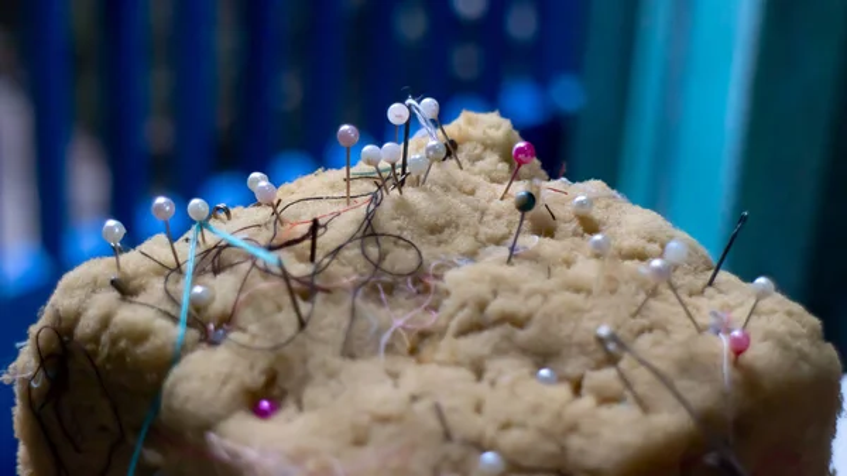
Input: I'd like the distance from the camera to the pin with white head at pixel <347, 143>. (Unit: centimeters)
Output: The depth is 25.8 centimeters.
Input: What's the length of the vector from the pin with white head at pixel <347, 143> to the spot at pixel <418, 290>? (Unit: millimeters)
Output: That's roughly 41 millimeters.
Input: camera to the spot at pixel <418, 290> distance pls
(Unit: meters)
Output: Its depth is about 0.232 meters.
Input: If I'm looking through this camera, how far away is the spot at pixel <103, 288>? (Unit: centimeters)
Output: Depth: 23.4 centimeters.
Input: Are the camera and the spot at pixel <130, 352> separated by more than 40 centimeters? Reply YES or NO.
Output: NO.
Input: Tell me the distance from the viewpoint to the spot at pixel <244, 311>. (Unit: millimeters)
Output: The camera is 226 millimeters from the spot at pixel <244, 311>.
